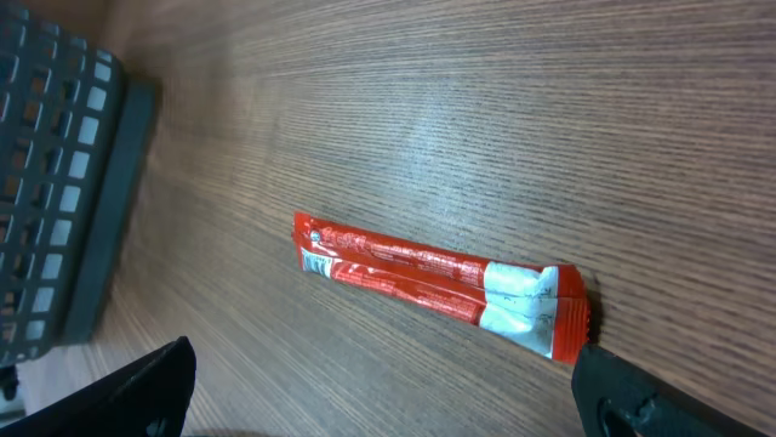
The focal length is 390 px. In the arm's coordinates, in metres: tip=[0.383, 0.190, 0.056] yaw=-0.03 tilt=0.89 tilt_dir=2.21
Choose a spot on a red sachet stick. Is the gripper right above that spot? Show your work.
Red sachet stick: pixel (438, 278)
Spot straight below the gripper: (495, 343)
Offset right in the image ≈ -0.016 m
Offset up in the image ≈ 0.024 m
Image right, in the arm's axes = (cos(yaw), sin(yaw)) = (cos(-0.03), sin(-0.03)) = (1.000, -0.030)
Image up, in the arm's axes = (-sin(yaw), cos(yaw)) = (0.030, 1.000)
Move = offset right · image right + offset up · image up = -0.016 · (1.000, -0.030) + 0.024 · (0.030, 1.000) = (-0.015, 0.024) m
New position = tip + move = (0.383, 0.190) + (-0.015, 0.024) = (0.368, 0.214) m
Length of the move = √((-0.015)² + 0.024²) = 0.028 m
Lined up (within 0.02 m)? 0.028 ≥ 0.02, so no
